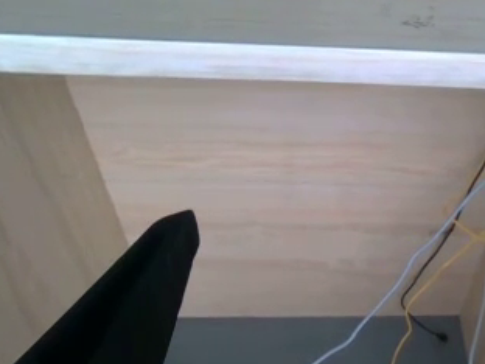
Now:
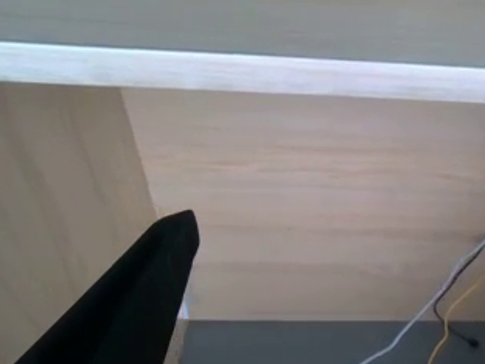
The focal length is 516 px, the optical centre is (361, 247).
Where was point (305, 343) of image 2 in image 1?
[272, 338]
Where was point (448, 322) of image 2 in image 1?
[411, 317]
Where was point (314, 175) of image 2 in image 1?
[269, 169]
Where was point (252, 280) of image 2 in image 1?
[217, 277]
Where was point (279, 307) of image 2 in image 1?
[246, 303]
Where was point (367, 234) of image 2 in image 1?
[327, 228]
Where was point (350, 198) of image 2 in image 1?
[307, 192]
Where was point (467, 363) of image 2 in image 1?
[433, 357]
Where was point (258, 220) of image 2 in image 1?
[217, 215]
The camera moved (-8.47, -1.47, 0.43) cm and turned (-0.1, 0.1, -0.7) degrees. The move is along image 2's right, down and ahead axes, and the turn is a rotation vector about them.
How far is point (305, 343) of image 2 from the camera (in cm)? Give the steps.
Same point in image 1: (272, 338)
Lens distortion: small
Corrected for the turn = (272, 338) rotated by (0.1, -0.1, 0.7) degrees = (270, 336)
Disparity in x = 270 - 305 = -35 px
Pixels from centre = 270 - 361 = -91 px
Depth = (focal length * move right - pixels from centre * move ahead) / disparity = (516 * (-8.47) - (-91) * 0.43) / (-35) = (-4370.52 - (-39.13)) / (-35) = -4331.39 / (-35) = 123.8 cm
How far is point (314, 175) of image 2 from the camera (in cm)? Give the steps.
Same point in image 1: (269, 169)
Lens distortion: small
Corrected for the turn = (269, 169) rotated by (0.1, -0.1, 0.7) degrees = (269, 167)
Disparity in x = 269 - 314 = -45 px
Pixels from centre = 269 - 361 = -92 px
Depth = (focal length * move right - pixels from centre * move ahead) / disparity = (516 * (-8.47) - (-92) * 0.43) / (-45) = (-4370.52 - (-39.56)) / (-45) = -4330.96 / (-45) = 96.2 cm
